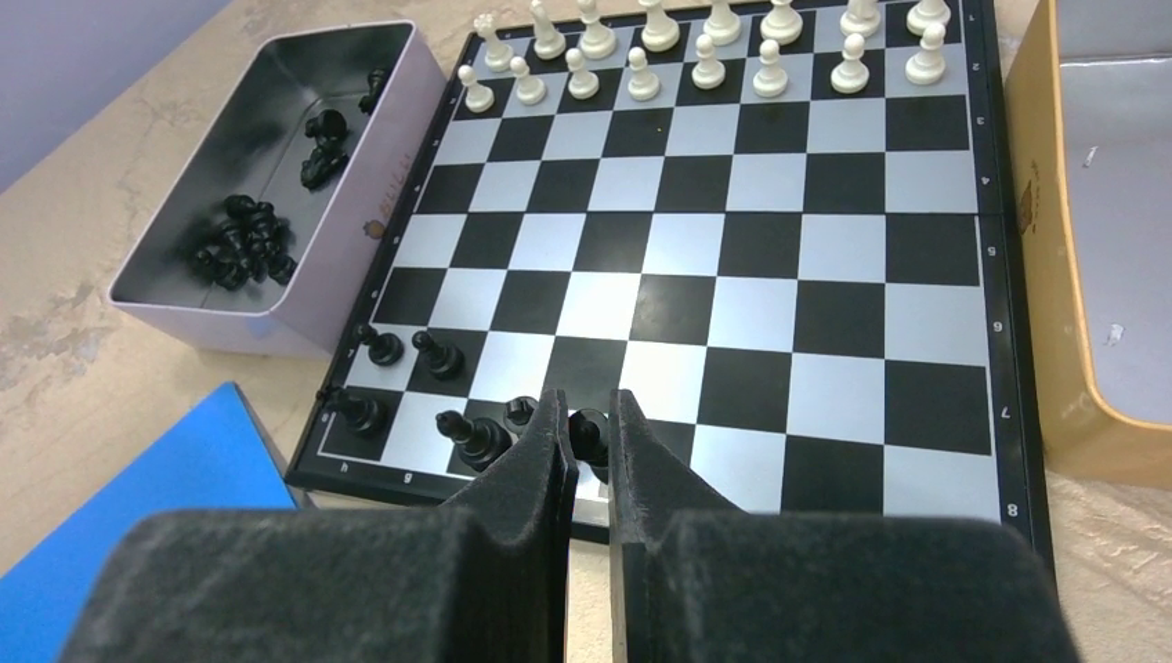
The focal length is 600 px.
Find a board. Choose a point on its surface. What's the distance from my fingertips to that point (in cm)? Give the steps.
Where the fingertips would meet: pixel (590, 402), depth: about 15.0 cm
Board: pixel (730, 252), depth: about 24.8 cm
Ahead = object depth - fingertip depth = 24.8 - 15.0 = 9.8 cm
Right of the fingertips: about 5.7 cm
Down from the fingertips: about -5.2 cm
Total distance = sqrt(ahead^2 + right^2 + down^2) = sqrt(9.8^2 + 5.7^2 + (-5.2)^2) = 12.5 cm
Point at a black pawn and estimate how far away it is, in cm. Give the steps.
Pixel: (384, 346)
Edges: (357, 338), (400, 355)
Apparent size = sqrt((400 - 357)^2 + (355 - 338)^2) = 46 px
Actual size: about 2.0 cm
Distance = focal length * actual size / apparent size = 600 * 2.0 / 46 = 26.1 cm
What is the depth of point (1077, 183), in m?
0.235
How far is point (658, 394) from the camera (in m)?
0.228
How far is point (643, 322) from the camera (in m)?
0.243
